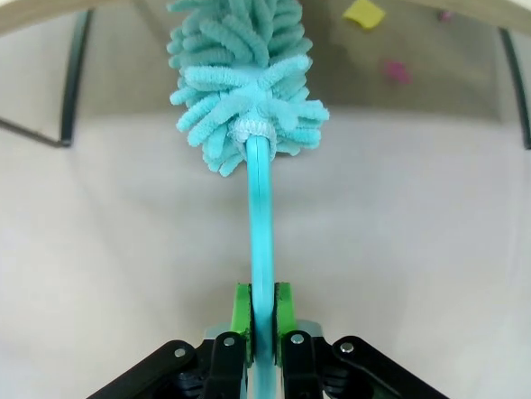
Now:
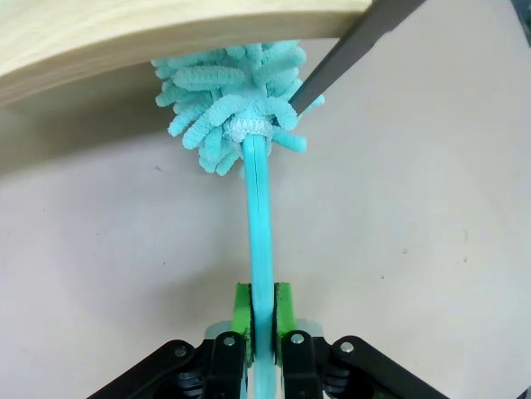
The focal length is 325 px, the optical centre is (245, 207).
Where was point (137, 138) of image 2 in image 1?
[461, 114]
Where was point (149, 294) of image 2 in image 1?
[455, 247]
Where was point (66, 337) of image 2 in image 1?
[370, 284]
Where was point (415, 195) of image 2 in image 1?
out of view
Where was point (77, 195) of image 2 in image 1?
[415, 146]
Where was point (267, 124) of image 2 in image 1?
moved
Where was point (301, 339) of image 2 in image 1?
on the gripper
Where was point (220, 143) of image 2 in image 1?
moved
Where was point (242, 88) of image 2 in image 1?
moved
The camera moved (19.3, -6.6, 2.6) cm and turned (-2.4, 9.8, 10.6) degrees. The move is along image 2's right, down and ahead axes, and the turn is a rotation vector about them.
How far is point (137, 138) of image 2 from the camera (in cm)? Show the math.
Match in image 1: (461, 114)
Lens distortion: too large to triangulate
Depth by eye ≈ 21.0 cm
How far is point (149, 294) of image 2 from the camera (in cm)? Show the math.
Match in image 1: (455, 247)
Lens distortion: too large to triangulate
Depth by eye ≈ 21.3 cm
